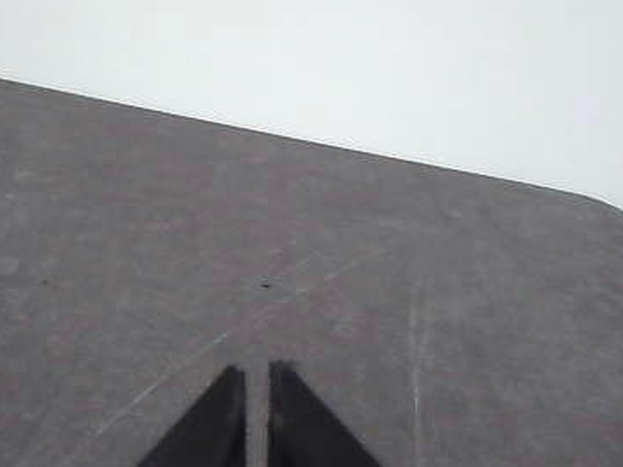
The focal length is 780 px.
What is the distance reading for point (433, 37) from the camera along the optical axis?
0.70 metres

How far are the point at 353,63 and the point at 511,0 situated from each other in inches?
5.71

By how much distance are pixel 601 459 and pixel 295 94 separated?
1.372 ft

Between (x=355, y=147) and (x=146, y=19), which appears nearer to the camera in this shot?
(x=146, y=19)

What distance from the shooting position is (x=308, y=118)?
2.382 ft

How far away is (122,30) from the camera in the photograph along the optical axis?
0.67m

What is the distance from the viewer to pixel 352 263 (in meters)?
0.54

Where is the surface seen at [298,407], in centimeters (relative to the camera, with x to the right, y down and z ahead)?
(-0.2, 2.4, 11.0)

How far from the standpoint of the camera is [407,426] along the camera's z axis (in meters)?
0.39

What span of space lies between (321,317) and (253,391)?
0.09 m

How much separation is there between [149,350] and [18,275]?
0.09m

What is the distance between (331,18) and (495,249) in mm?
246

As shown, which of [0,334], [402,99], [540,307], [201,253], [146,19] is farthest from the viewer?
[402,99]

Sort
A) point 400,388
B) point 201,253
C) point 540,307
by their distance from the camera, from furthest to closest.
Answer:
1. point 540,307
2. point 201,253
3. point 400,388

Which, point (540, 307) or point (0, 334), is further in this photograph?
point (540, 307)

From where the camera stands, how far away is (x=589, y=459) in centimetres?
41.0

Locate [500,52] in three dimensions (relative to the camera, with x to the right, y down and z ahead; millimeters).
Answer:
(170, -163, 714)

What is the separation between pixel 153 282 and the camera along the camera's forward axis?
0.45 metres

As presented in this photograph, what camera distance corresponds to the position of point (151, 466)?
0.09 metres

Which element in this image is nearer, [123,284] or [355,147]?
[123,284]

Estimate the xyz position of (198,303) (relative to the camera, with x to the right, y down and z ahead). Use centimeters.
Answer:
(-6.4, 4.0, 44.2)

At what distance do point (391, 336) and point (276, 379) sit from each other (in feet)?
1.16

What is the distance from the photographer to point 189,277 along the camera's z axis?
18.31 inches
